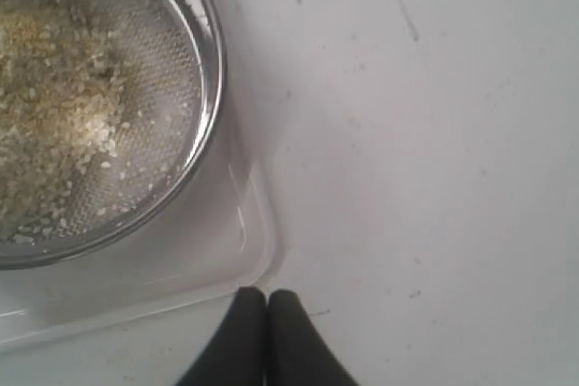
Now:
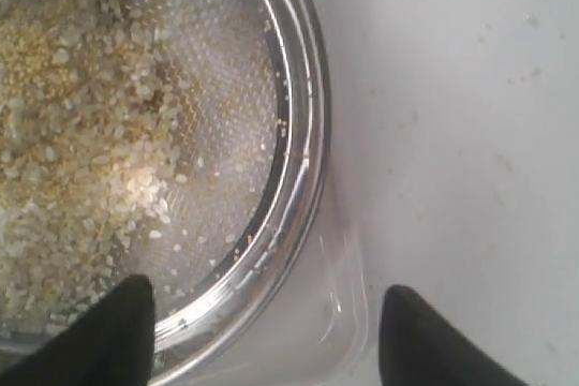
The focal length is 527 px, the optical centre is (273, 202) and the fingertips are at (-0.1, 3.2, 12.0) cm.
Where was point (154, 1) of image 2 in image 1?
[109, 16]
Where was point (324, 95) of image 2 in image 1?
[222, 65]
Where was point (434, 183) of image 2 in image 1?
[308, 138]
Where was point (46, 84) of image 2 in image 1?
[34, 47]
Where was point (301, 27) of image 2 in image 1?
[209, 31]
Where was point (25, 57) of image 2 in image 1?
[21, 31]
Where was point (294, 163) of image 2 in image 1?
[207, 116]
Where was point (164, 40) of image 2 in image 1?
[114, 38]
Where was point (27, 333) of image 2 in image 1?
out of view
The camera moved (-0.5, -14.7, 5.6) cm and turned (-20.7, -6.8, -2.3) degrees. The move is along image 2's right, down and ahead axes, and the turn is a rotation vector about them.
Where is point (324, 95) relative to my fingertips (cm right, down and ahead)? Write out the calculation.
Same point in image 1: (222, 65)
Lens distortion: small
With the camera's turn undone = (222, 65) rotated by (20.7, 6.8, 2.3) degrees = (293, -171)
Shift in y = -171 - 95 = -266 px
Pixels from centre = -171 - 202 = -373 px
Depth = (focal length * move down - pixels from centre * move ahead) / shift = (527 * (-14.7) - (-373) * 5.6) / (-266) = (-7746.9 - (-2088.8)) / (-266) = -5658.1 / (-266) = 21.3 cm
Right of the camera = (x - centre x) * depth / focal length = (324 - 273) * 21.3 / 527 = 2.1 cm
Down from the camera = (y - centre y) * depth / focal length = (95 - 202) * 21.3 / 527 = -4.3 cm
Offset = (right, down, depth) - fingertips = (2.1, -4.3, 21.3) - (-0.1, 3.2, 12.0) = (2.2, -7.5, 9.3) cm
Would closing now pinch that exact spot? no
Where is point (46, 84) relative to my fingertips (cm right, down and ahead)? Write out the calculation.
Same point in image 1: (34, 47)
Lens distortion: small
With the camera's turn undone = (34, 47) rotated by (20.7, 6.8, 2.3) degrees = (79, -192)
Shift in y = -192 - 84 = -276 px
Pixels from centre = -192 - 202 = -394 px
Depth = (focal length * move down - pixels from centre * move ahead) / shift = (527 * (-14.7) - (-394) * 5.6) / (-276) = (-7746.9 - (-2206.4)) / (-276) = -5540.5 / (-276) = 20.1 cm
Right of the camera ≈ -8.5 cm
Down from the camera ≈ -4.5 cm
Offset = (right, down, depth) - fingertips = (-8.5, -4.5, 20.1) - (-0.1, 3.2, 12.0) = (-8.4, -7.7, 8.1) cm
Would closing now pinch that exact spot? no
